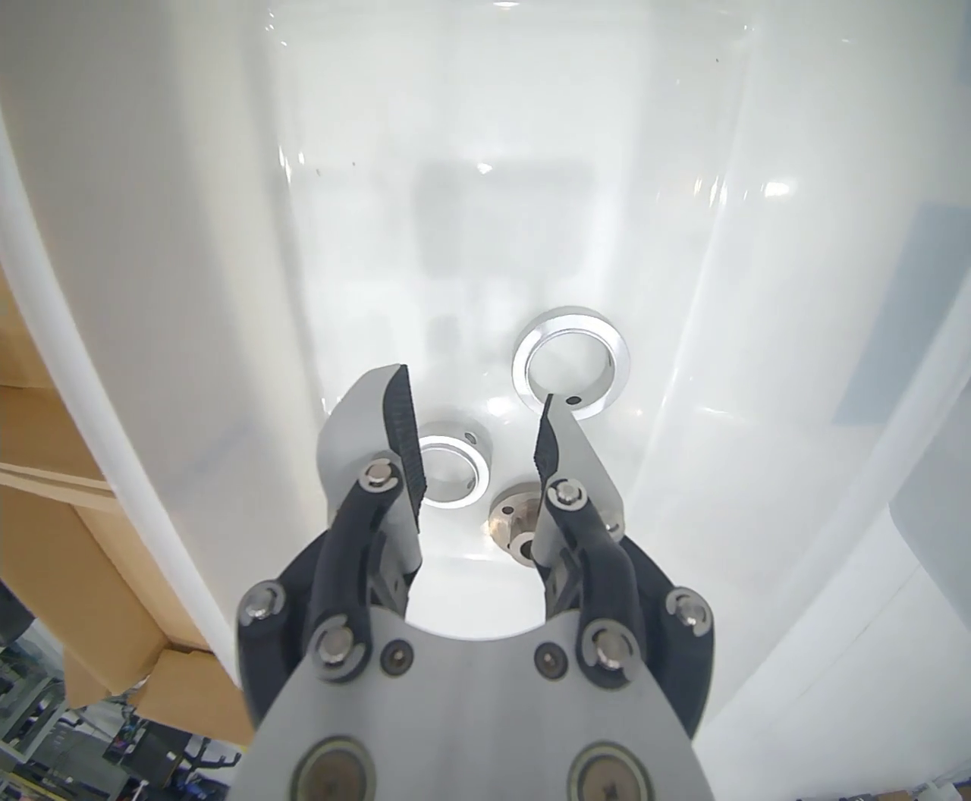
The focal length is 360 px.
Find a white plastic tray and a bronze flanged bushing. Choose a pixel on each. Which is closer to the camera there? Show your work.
White plastic tray: at (190, 340), depth ≈ 15.1 cm
Bronze flanged bushing: at (514, 523), depth ≈ 20.2 cm
Comparison: 15.1 < 20.2
Closer to the camera: white plastic tray
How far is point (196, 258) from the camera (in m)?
0.149
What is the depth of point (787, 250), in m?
0.135
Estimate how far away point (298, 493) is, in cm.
21.8
